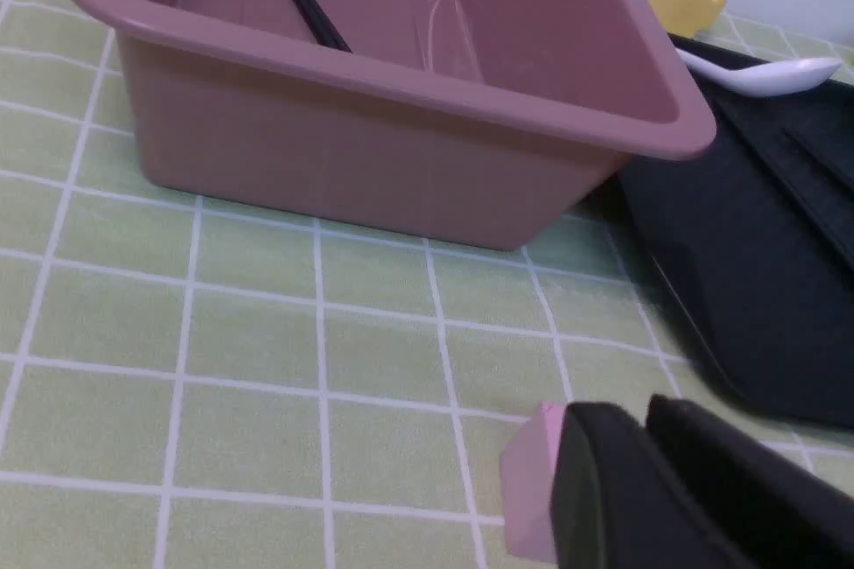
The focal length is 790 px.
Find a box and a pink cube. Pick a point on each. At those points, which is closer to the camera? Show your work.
Box: pixel (357, 131), depth ~ 27.5 cm
Pink cube: pixel (528, 481), depth ~ 24.7 cm
Depths: 24.7 < 27.5
Answer: pink cube
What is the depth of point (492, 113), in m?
0.252
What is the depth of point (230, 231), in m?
0.310
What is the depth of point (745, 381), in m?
0.316
